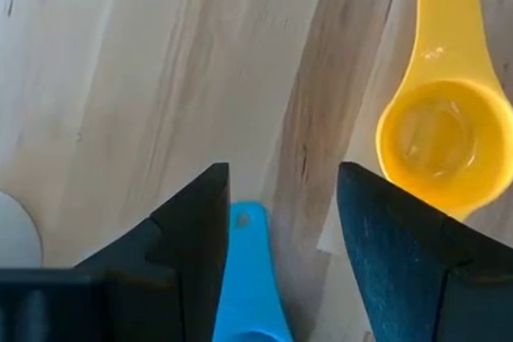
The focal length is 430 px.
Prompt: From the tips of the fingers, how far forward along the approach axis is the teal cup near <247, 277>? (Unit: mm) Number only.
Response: 110

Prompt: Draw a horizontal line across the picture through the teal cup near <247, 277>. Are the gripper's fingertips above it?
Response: yes

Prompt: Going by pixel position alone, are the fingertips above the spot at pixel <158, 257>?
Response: yes

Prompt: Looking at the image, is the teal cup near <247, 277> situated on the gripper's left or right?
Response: left

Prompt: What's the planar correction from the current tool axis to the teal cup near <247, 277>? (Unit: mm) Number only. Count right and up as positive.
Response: -12, -127

